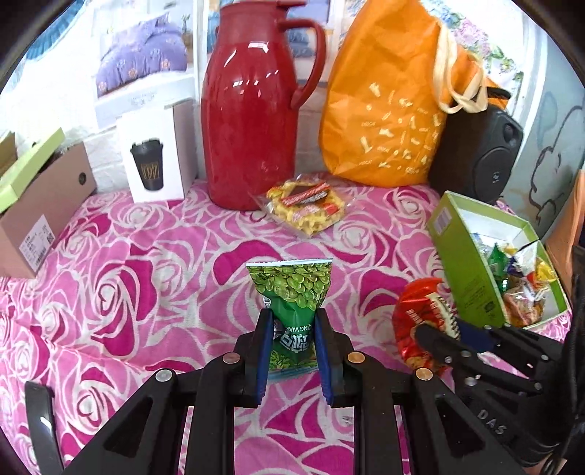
I need to know which of the spot at [140, 167] and the spot at [206, 276] is farther from the camera. the spot at [140, 167]
How far from the camera would you say the spot at [139, 145] is? Round it. roughly 9in
closer one? the spot at [426, 258] / the spot at [205, 356] the spot at [205, 356]
